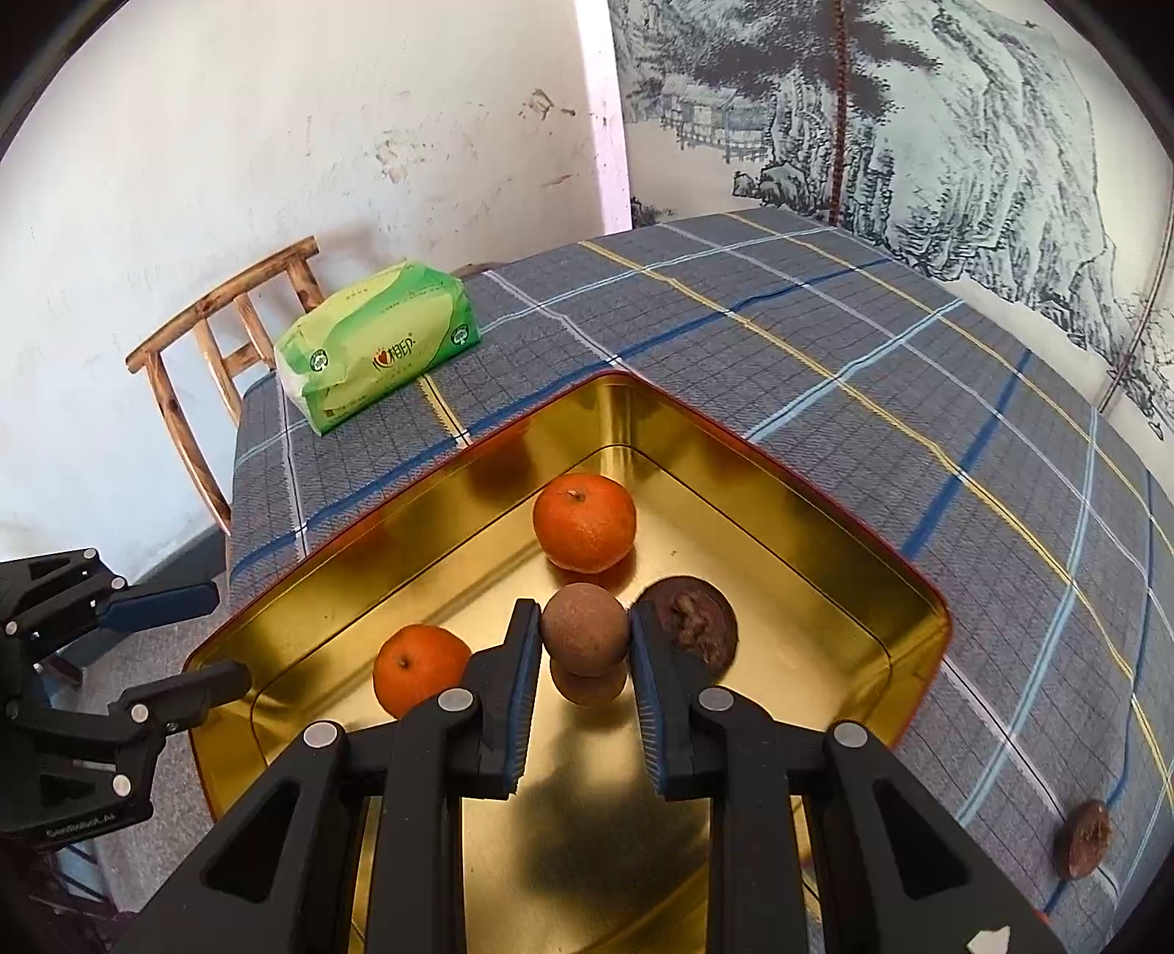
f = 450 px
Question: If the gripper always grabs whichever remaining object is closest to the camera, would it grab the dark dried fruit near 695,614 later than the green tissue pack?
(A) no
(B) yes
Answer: A

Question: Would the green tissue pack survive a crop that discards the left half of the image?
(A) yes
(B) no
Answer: B

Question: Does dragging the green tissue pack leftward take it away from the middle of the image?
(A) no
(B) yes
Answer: B

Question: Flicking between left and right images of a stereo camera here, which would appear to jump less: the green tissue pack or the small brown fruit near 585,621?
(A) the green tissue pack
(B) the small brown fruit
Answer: A

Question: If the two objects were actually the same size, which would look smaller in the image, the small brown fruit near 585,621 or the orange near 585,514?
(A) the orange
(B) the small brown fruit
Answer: A

